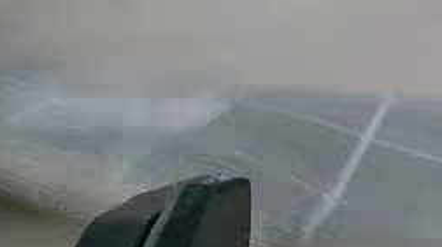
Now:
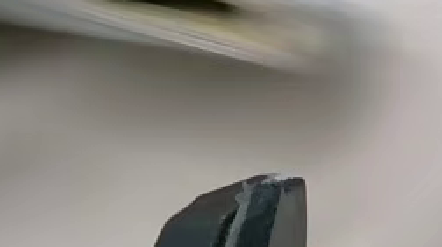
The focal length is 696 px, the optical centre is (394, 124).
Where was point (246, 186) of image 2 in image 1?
on the gripper
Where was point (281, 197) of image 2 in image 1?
on the gripper
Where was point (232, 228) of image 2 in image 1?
on the gripper
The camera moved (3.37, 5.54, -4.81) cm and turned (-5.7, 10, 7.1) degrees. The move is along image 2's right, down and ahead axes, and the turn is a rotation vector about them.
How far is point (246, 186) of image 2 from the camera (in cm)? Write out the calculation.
In image 1: it moves with the camera, so can't triangulate
Estimated depth ≈ 8.3 cm
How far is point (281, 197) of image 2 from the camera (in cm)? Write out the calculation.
In image 1: it moves with the camera, so can't triangulate
Estimated depth ≈ 8.2 cm
